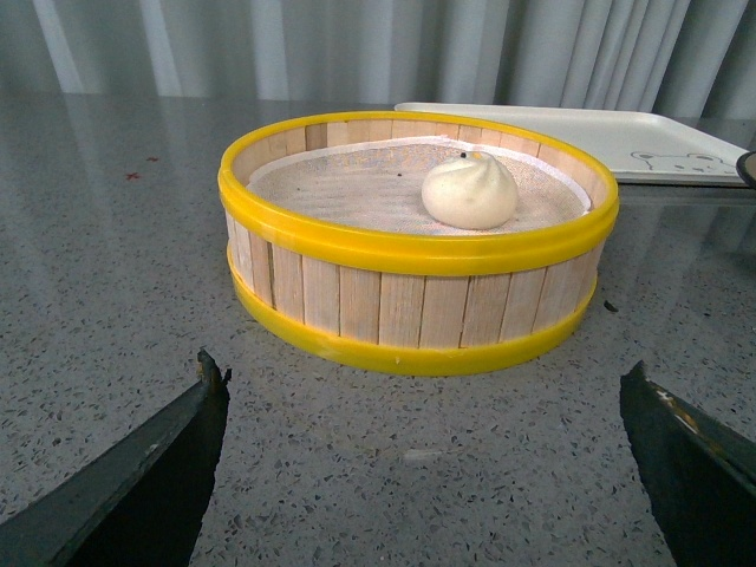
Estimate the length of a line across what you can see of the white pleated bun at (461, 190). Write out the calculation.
Physical span ≈ 5.6 cm
Opposite edges: (422, 190), (517, 190)
Apparent span = 517 − 422 = 95 px
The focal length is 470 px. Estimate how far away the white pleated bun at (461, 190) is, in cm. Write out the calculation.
Depth = focal length × physical span ÷ apparent span = 470 × 5.6 ÷ 95 = 27.7 cm
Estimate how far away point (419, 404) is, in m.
0.196
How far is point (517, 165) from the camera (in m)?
0.339
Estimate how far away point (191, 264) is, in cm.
28.3
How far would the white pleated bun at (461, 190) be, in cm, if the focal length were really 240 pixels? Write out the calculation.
Depth = focal length × physical span ÷ apparent span = 240 × 5.6 ÷ 95 = 14.1 cm
